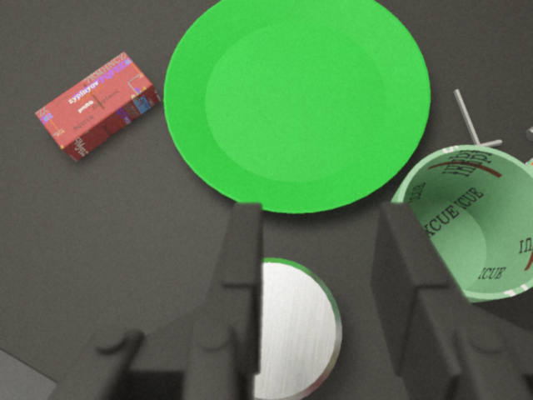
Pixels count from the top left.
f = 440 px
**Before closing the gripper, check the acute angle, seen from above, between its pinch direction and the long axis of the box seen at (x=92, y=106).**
40°

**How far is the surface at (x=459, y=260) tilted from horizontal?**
0°

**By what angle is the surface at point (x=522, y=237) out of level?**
87°

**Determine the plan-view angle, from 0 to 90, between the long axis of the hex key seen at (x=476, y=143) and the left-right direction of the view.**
78°

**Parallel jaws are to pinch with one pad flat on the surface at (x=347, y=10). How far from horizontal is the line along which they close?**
59°

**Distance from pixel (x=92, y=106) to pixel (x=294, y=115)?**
15 cm

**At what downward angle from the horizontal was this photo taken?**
72°

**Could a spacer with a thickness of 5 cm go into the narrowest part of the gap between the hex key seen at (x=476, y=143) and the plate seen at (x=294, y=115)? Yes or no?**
No

